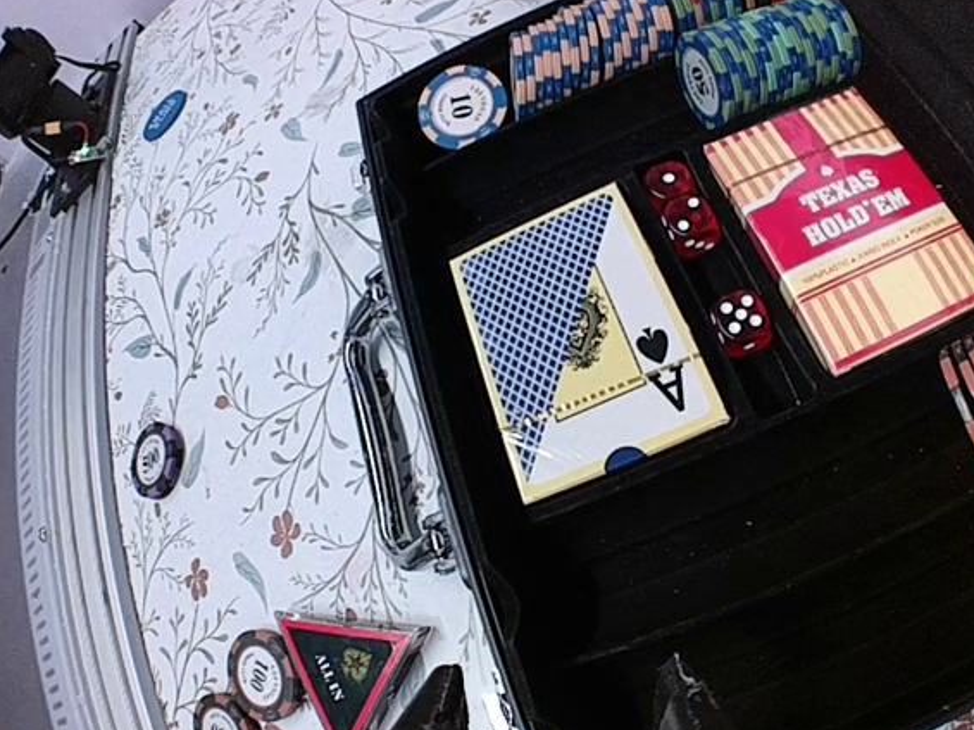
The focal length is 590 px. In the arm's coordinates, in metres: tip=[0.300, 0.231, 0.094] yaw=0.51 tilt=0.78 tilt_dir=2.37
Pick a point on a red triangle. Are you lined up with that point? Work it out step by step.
Red triangle: pixel (352, 660)
Going straight down, the gripper lands at: (623, 640)
Gap right in the picture ≈ -0.100 m
Gap up in the picture ≈ -0.014 m
Picture right, in the arm's axes = (cos(yaw), sin(yaw)) = (cos(0.51), sin(0.51)) = (0.873, 0.488)
Picture up, in the arm's axes = (-sin(yaw), cos(yaw)) = (-0.488, 0.873)
Move = gap right × picture right + gap up × picture up = -0.100 × (0.873, 0.488) + (-0.014) × (-0.488, 0.873) = (-0.080, -0.061) m
Target = tip + move = (0.300, 0.231) + (-0.080, -0.061) = (0.220, 0.170) m
Distance to move = √((-0.080)² + (-0.061)²) = 0.101 m
Lined up (within 0.02 m)? 0.101 ≥ 0.02, so no
